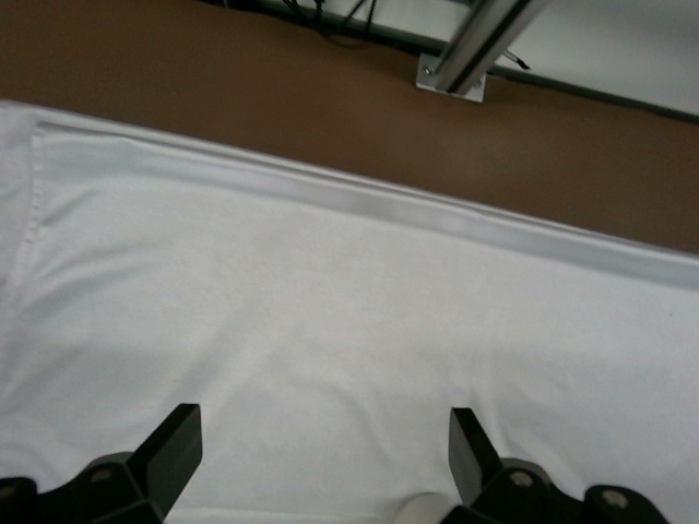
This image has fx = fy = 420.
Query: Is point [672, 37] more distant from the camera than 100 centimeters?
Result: No
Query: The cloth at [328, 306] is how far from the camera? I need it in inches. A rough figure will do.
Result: That's 17 inches.
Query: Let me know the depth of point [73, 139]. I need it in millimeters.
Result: About 410 millimeters from the camera.
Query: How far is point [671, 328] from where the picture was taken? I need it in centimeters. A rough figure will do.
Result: 50 centimeters from the camera.
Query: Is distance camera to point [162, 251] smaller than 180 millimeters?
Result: No
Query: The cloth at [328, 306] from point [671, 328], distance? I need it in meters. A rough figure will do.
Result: 0.41 meters or so.
